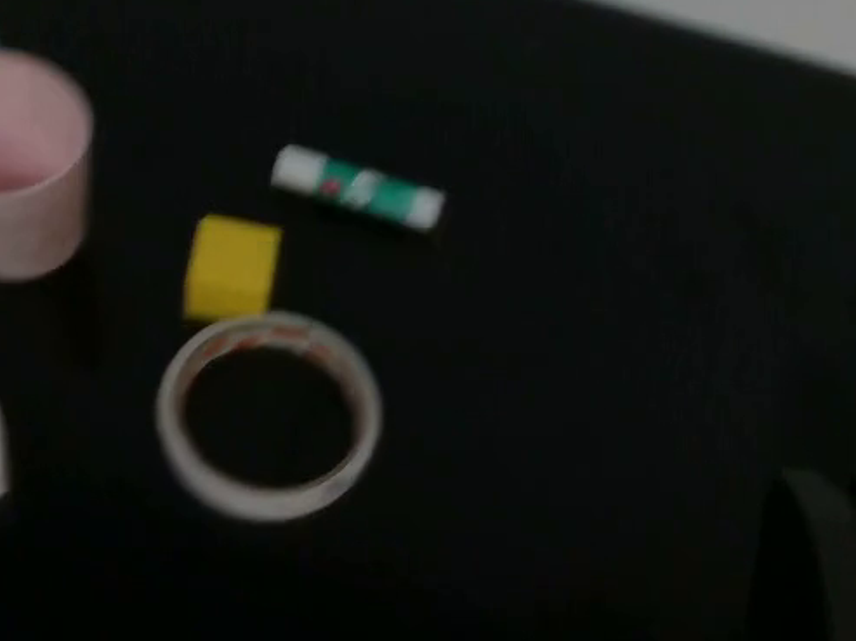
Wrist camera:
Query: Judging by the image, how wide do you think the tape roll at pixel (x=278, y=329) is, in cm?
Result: Just about 9.8 centimeters.
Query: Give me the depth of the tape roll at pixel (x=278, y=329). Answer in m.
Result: 0.497 meters, roughly.
